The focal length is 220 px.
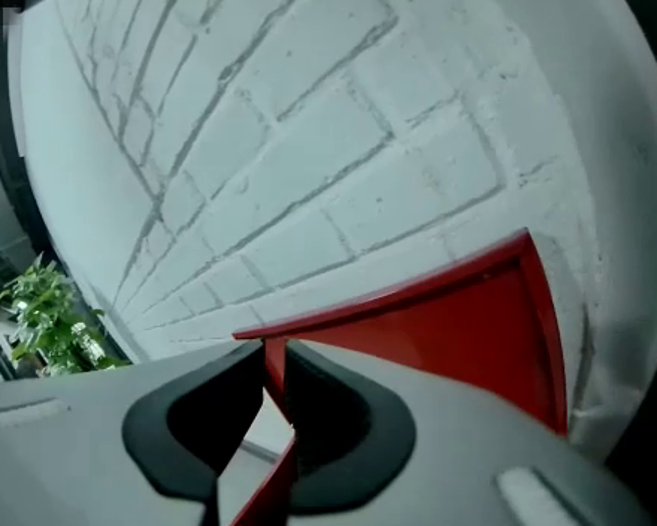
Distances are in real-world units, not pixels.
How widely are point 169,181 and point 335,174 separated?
0.716 ft

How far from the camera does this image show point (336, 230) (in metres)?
0.190

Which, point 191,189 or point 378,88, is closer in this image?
point 378,88

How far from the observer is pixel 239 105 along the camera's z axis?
0.500 feet

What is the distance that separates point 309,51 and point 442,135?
0.106m

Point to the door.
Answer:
(445, 332)

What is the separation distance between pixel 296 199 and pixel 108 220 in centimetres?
50.6

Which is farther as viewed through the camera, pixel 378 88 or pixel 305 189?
pixel 305 189

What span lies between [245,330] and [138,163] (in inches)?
12.08

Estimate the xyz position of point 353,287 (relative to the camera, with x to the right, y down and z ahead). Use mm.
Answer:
(23, 23, 217)

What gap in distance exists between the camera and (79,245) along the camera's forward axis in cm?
64.4

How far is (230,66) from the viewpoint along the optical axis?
0.134 metres

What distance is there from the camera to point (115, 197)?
300 millimetres

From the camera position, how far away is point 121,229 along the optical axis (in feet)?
1.146

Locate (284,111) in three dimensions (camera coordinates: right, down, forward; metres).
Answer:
(-0.030, -0.115, 0.147)

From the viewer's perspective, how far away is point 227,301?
0.314 m

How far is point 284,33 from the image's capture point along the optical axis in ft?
0.367

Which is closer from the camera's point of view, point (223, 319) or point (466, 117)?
point (466, 117)
